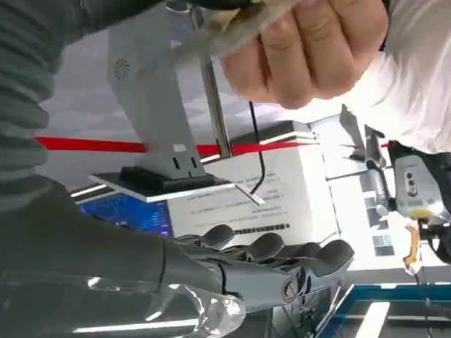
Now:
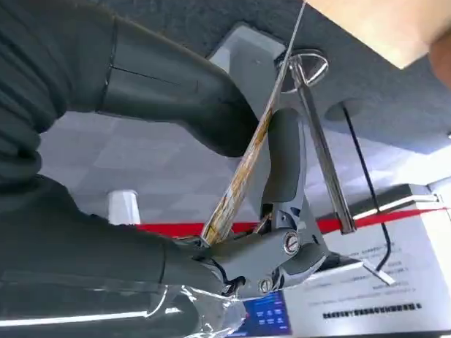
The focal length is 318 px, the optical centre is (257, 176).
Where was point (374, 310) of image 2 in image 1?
[251, 230]
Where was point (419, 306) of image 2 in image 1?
[287, 226]
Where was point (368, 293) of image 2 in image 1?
[247, 216]
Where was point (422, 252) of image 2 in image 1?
[296, 181]
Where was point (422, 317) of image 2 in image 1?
[289, 234]
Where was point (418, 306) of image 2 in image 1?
[287, 226]
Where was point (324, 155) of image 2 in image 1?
[210, 84]
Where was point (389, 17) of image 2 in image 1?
out of view
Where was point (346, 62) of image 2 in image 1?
out of view
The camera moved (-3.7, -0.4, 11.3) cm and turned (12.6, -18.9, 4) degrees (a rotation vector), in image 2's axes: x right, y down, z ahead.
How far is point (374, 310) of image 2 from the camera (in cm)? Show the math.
In image 1: (251, 230)
Lens distortion: small
Corrected for the turn = (251, 230) rotated by (-12.6, 18.9, -4) degrees = (370, 308)
Parallax in x = 370 − 374 = -4 px, too small to triangulate
Estimated depth ≈ 515.8 cm
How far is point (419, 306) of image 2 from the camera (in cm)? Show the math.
In image 1: (287, 226)
Lens distortion: small
Corrected for the turn = (287, 226) rotated by (-12.6, 18.9, -4) degrees = (414, 304)
Parallax in x = 414 − 419 = -5 px, too small to triangulate
Estimated depth ≈ 465.0 cm
